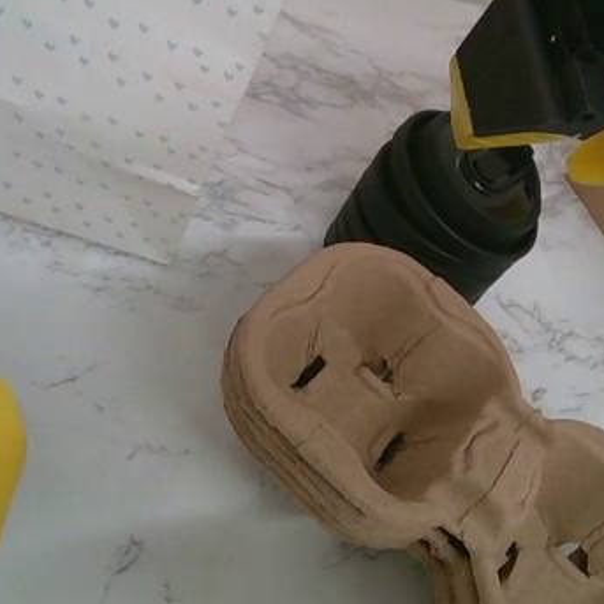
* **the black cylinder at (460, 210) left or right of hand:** right
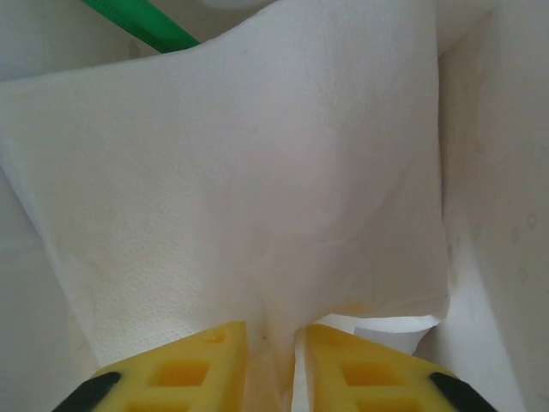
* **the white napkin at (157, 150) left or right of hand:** left
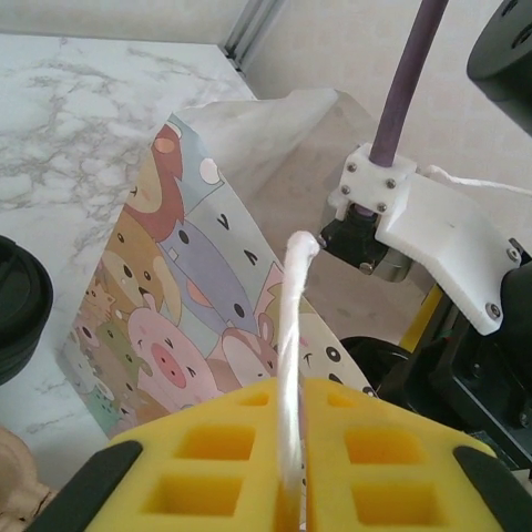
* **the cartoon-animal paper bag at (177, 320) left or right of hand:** left
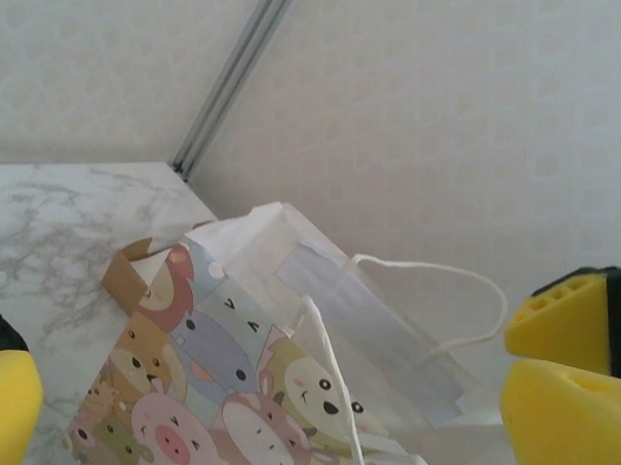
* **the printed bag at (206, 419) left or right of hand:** left
